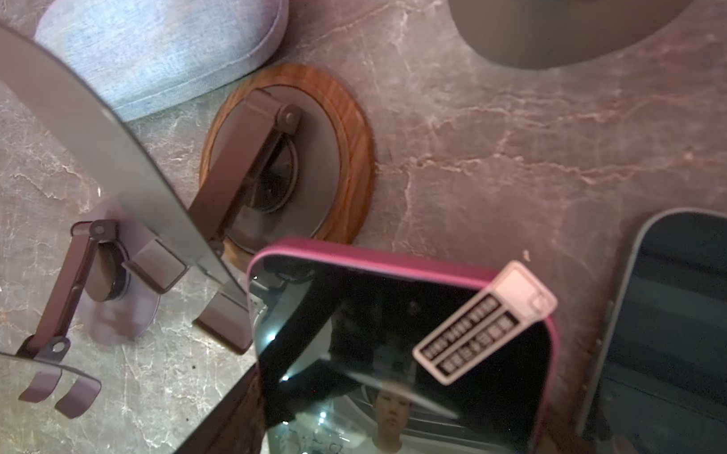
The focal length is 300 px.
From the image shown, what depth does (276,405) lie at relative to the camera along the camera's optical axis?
0.081 meters

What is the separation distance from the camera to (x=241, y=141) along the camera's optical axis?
117 mm

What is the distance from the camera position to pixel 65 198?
216mm

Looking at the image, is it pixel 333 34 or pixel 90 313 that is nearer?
pixel 333 34

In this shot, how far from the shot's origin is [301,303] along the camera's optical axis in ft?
0.241

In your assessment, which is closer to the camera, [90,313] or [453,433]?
[453,433]

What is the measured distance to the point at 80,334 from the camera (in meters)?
0.207

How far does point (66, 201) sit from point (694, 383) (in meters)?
0.328

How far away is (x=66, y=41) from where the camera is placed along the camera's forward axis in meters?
0.156

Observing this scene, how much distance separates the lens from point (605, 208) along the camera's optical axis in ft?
0.309

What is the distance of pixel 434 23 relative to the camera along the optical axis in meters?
0.115

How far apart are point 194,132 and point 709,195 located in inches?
8.51

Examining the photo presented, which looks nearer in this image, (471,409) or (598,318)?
(471,409)

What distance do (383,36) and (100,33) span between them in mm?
141

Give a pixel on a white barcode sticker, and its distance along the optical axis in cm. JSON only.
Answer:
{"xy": [481, 323], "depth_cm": 6.1}

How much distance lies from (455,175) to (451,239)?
0.023 meters

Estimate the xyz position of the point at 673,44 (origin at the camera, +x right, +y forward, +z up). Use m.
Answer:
(0.097, 0.086, 0.053)

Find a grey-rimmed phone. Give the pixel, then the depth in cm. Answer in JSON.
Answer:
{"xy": [695, 341], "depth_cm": 8.0}

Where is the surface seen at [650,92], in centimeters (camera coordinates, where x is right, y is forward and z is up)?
(9.1, 8.9, 4.0)
